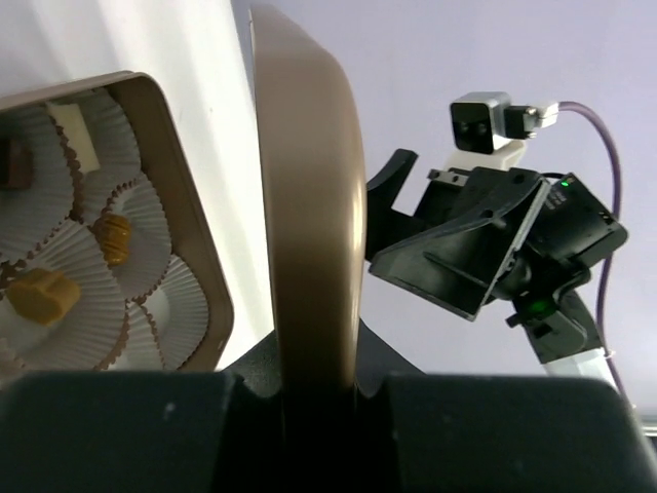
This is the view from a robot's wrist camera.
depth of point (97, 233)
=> 0.233 meters
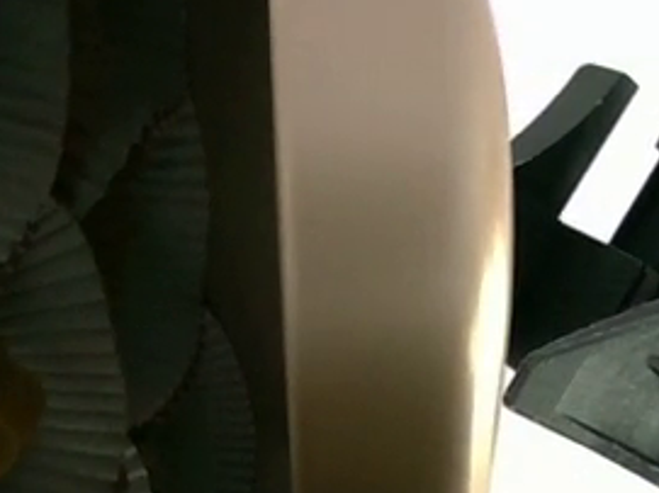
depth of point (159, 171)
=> 0.241 meters
